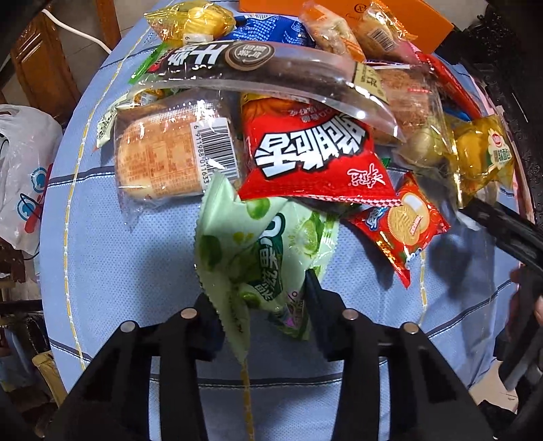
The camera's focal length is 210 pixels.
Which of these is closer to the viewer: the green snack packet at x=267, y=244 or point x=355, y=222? green snack packet at x=267, y=244
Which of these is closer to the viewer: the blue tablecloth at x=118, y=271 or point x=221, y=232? point x=221, y=232
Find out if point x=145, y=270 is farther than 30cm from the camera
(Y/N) N
